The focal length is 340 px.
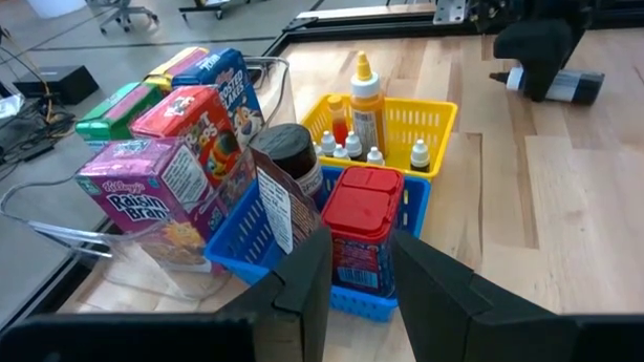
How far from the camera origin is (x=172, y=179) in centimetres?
23.8

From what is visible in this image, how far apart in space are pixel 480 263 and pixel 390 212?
108 millimetres

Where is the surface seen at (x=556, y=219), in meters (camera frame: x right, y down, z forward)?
(0.203, 0.034, 0.287)

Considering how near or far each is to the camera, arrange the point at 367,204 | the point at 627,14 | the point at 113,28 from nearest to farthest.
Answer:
the point at 367,204 → the point at 627,14 → the point at 113,28

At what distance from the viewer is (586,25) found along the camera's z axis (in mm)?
375

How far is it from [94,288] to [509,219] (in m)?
0.39

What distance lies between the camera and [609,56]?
1.477ft

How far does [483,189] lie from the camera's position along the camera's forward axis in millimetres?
327

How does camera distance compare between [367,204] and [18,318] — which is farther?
[18,318]

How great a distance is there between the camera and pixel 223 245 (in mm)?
274

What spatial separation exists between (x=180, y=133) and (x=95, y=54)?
13.857 feet

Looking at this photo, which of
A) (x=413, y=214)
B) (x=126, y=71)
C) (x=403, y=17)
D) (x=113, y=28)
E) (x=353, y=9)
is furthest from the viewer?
(x=113, y=28)

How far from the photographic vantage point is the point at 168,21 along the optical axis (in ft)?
13.06

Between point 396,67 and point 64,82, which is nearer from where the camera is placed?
point 396,67

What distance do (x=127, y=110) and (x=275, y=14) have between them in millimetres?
3571

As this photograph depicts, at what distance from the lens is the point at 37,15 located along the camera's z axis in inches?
206.70

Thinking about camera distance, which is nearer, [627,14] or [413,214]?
[413,214]

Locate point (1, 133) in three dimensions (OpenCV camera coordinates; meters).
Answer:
(-2.387, -0.352, 2.571)

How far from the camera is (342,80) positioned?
1.758ft

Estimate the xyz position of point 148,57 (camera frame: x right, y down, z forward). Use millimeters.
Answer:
(-1646, -1174, 3249)

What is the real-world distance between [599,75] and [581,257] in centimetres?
22.8

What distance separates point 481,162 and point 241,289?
0.887ft

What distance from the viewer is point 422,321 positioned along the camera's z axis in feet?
0.26
